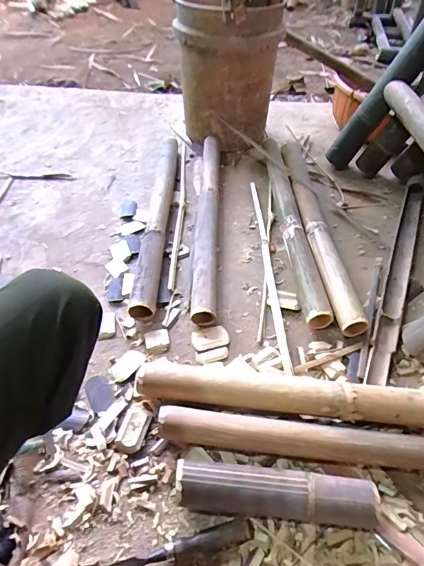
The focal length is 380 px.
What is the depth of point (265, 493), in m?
0.493
